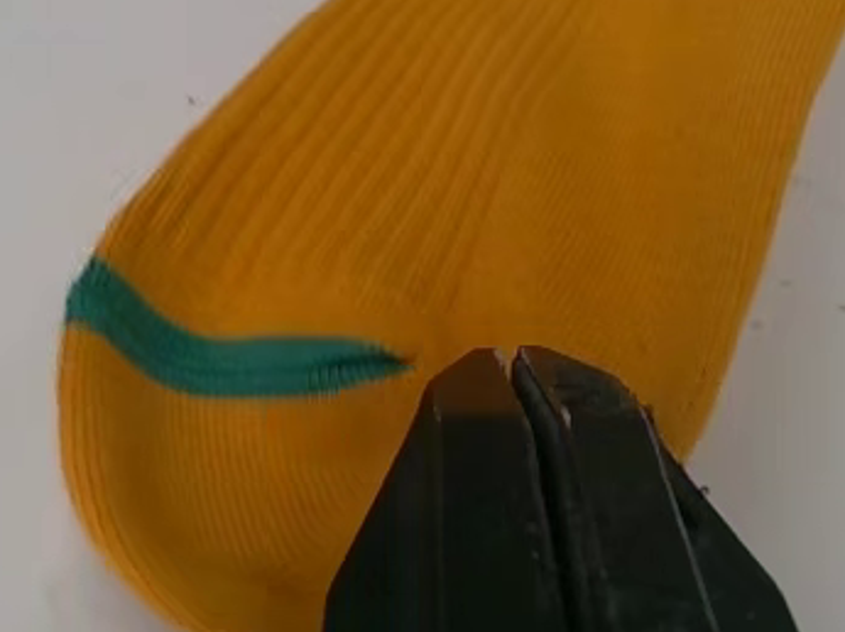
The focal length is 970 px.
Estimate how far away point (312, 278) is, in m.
0.111
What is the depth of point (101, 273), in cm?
10.6
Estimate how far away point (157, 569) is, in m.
0.096
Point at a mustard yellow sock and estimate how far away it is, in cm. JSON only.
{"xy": [525, 138], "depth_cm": 12.5}
